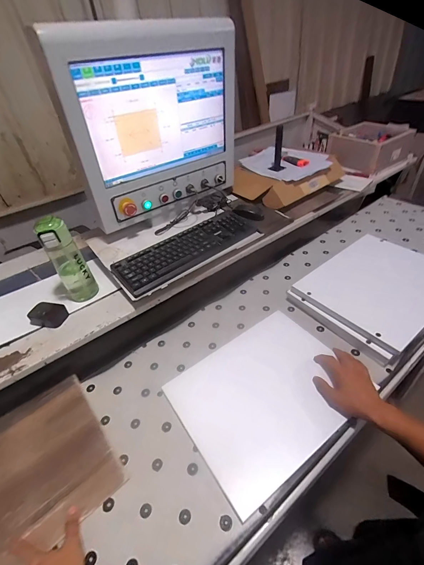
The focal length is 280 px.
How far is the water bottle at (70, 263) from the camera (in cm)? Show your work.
Edge pixels: (44, 217), (88, 300)
Real span ≈ 23.3 cm
Span in the image = √((88 - 44)² + (300 - 217)²) = 94 px
Distance from the camera = focal length × real span / span in the image = 280 × 23.3 / 94 = 69.4 cm
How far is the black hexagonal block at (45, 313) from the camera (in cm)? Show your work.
Edge pixels: (27, 313), (68, 316)
Real span ≈ 10.0 cm
Span in the image = √((68 - 27)² + (316 - 313)²) = 41 px
Distance from the camera = focal length × real span / span in the image = 280 × 10.0 / 41 = 68.3 cm
